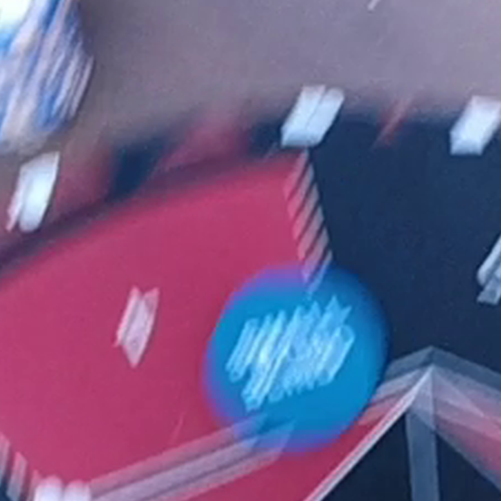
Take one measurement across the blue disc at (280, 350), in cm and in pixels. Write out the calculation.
Physical size ≈ 5.1 cm
Endpoints: (212, 334), (381, 374)
Size in the image = √((381 - 212)² + (374 - 334)²) = 174 px
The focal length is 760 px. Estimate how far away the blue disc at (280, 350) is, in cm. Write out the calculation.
Distance = focal length · physical size / size in the image = 760 · 5.1 / 174 = 22.3 cm
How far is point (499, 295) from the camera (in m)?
0.23
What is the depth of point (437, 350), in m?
0.23
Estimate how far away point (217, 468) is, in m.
0.21
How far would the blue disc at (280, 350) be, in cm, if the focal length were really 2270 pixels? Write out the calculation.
Distance = focal length · physical size / size in the image = 2270 · 5.1 / 174 = 66.5 cm
